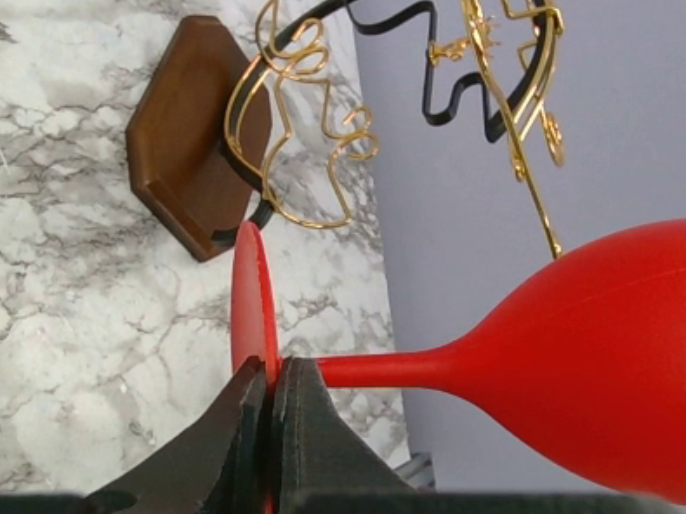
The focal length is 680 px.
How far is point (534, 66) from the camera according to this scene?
1.469 feet

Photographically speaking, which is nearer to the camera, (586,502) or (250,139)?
(586,502)

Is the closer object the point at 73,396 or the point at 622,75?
the point at 73,396

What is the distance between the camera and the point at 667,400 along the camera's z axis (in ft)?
0.51

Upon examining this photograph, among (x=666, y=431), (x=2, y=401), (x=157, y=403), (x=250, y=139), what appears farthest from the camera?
(x=250, y=139)

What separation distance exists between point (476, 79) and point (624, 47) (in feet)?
1.46

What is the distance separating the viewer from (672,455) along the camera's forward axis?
160mm

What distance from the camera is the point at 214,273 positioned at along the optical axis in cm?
56.5

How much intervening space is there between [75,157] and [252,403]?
0.39 meters

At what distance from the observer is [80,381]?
1.377 feet

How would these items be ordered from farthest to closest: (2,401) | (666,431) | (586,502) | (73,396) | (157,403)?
(157,403)
(73,396)
(2,401)
(666,431)
(586,502)

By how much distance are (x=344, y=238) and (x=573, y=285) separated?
25.08 inches

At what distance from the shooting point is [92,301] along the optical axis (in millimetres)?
440

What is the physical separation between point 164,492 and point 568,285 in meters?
0.12

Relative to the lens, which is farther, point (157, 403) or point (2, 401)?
point (157, 403)

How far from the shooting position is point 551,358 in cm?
16.4

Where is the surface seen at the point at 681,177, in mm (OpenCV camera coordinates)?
(380, -88, 784)

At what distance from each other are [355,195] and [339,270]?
0.12 m

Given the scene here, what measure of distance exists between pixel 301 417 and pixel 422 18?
0.91 metres

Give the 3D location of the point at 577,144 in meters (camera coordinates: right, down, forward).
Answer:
(0.281, -0.133, 0.837)

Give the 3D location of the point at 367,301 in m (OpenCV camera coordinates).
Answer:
(0.029, 0.055, 0.831)

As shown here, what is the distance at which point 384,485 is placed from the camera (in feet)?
0.26

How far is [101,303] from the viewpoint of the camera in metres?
0.45
